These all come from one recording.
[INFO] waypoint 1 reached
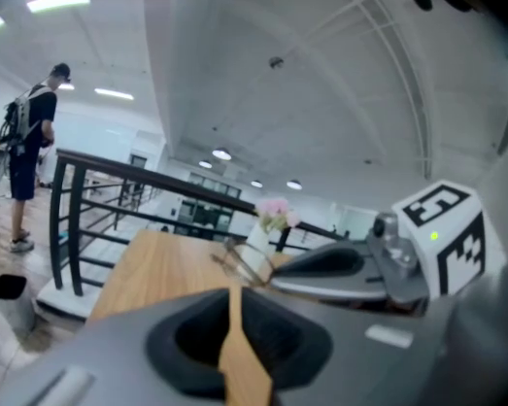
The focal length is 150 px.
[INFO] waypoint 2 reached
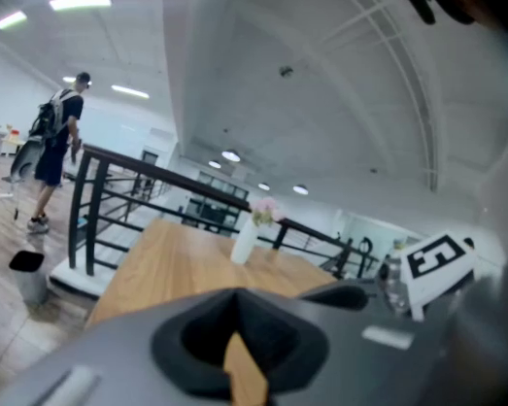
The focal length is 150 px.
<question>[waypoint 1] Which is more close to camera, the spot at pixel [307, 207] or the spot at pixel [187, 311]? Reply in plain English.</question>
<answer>Comparing the spot at pixel [307, 207] with the spot at pixel [187, 311], the nearer to the camera is the spot at pixel [187, 311].</answer>
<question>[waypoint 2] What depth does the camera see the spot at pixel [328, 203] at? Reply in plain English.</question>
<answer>Seen from the camera, the spot at pixel [328, 203] lies at a depth of 20.6 ft.</answer>
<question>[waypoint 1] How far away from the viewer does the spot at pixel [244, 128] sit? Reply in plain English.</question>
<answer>The distance from the camera to the spot at pixel [244, 128] is 13.4 ft.</answer>
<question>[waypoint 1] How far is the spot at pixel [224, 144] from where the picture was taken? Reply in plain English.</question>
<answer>The distance between the lens and the spot at pixel [224, 144] is 17.1 ft.</answer>
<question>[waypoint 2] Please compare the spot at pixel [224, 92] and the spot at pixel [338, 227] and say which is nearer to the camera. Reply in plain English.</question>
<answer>Between the spot at pixel [224, 92] and the spot at pixel [338, 227], the lens is nearest to the spot at pixel [224, 92].</answer>
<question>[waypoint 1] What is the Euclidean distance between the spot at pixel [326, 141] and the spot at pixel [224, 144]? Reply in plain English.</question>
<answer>The actual distance between the spot at pixel [326, 141] and the spot at pixel [224, 144] is close to 11.2 ft.</answer>
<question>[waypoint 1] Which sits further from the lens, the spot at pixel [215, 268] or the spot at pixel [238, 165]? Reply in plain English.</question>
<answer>In terms of distance to the camera, between the spot at pixel [238, 165] and the spot at pixel [215, 268] the larger belongs to the spot at pixel [238, 165].</answer>
